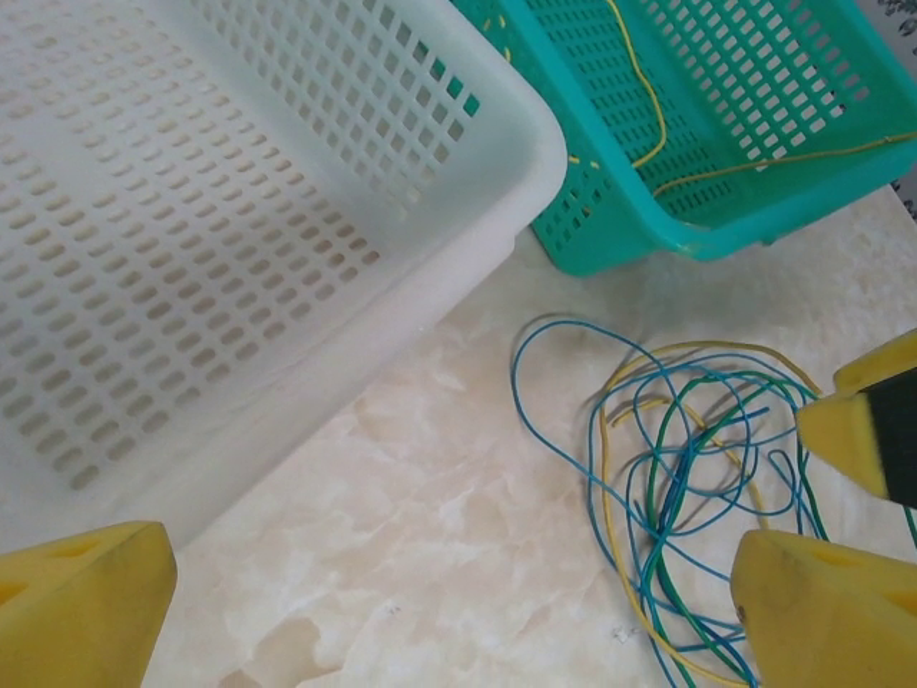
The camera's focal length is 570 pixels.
Prompt: pointing line of jaws within 5 centimetres of the white basket at 255,189
Answer yes or no.
Response: No

Prompt: Checking alignment with the teal basket at 760,79: does the arm go left or right?
Response: Right, judging by the image.

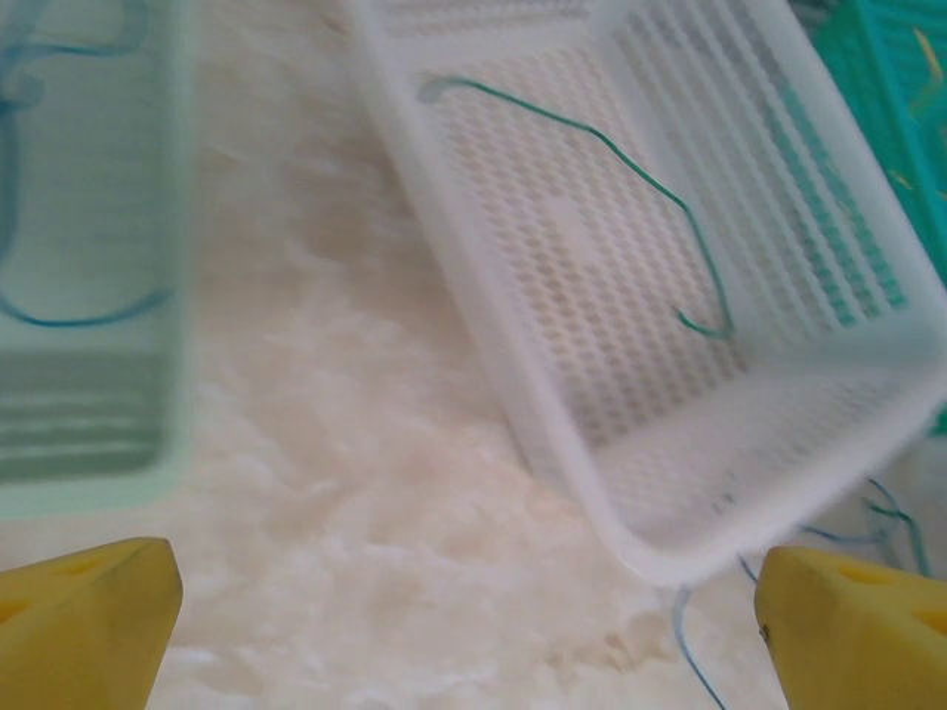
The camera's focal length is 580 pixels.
Prompt: Checking alignment with the white basket at 696,444: does the arm go left or right?
Response: Right, judging by the image.

